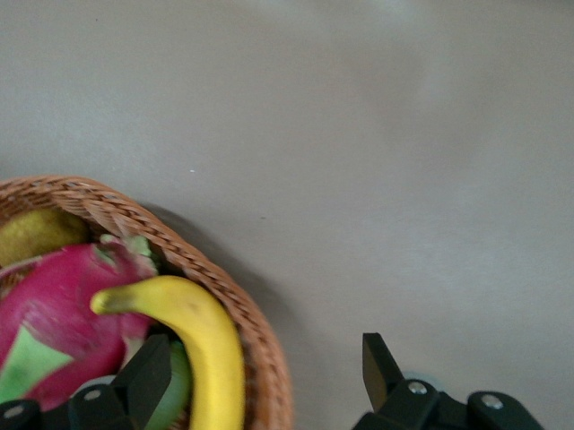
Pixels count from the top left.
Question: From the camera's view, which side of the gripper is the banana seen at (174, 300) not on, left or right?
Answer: Right

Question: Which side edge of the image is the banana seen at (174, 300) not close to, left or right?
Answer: Right

